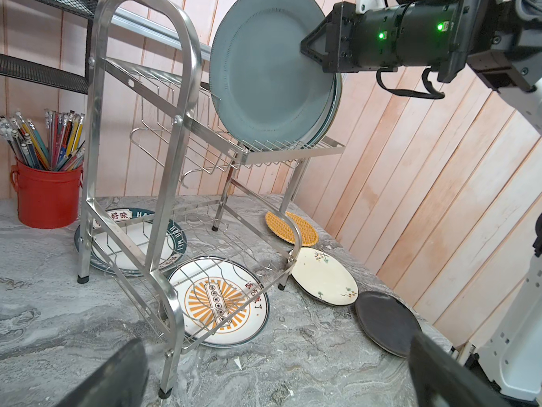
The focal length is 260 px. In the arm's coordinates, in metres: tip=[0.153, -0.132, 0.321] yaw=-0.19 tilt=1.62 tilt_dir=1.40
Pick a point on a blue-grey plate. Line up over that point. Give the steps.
Blue-grey plate: at (266, 73)
Going straight down, the gripper lands: below the image
Error right in the image ~ -0.039 m
Error up in the image ~ 0.400 m
Image right, in the arm's axes = (cos(yaw), sin(yaw)) = (cos(-0.19), sin(-0.19)) = (0.982, -0.189)
Image up, in the arm's axes = (-sin(yaw), cos(yaw)) = (0.189, 0.982)
Move = error right * image right + error up * image up = -0.039 * (0.982, -0.189) + 0.400 * (0.189, 0.982) = (0.037, 0.400) m
New position = tip + move = (0.153, -0.132) + (0.037, 0.400) = (0.190, 0.268) m
Length of the move = sqrt(0.037**2 + 0.400**2) = 0.402 m
Lined up to begin with (within 0.02 m)? 0.402 >= 0.02, so no
